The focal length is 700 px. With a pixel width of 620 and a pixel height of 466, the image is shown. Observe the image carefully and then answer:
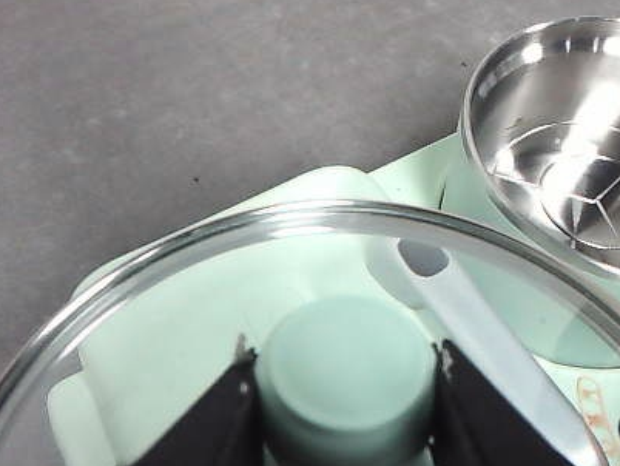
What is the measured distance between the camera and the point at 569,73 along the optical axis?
14.00 inches

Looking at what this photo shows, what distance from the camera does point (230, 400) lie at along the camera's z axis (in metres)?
0.100

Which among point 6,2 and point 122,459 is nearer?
point 122,459

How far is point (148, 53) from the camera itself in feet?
1.743

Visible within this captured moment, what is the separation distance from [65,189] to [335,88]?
0.200 meters

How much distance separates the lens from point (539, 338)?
31.8 cm

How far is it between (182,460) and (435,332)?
0.209m

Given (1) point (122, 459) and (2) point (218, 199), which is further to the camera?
(2) point (218, 199)

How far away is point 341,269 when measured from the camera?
1.081ft

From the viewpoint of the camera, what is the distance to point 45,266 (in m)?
0.434

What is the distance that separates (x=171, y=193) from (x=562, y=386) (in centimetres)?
26.7

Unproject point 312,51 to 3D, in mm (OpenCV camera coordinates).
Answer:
(2, -140, 535)

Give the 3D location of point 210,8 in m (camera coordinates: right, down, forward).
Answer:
(-0.080, -0.180, 0.559)

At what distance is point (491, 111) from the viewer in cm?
33.9

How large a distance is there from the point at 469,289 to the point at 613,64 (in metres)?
0.161

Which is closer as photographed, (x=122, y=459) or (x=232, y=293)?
(x=122, y=459)

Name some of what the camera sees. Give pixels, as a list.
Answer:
- glass lid [153,324]

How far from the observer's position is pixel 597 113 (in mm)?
370
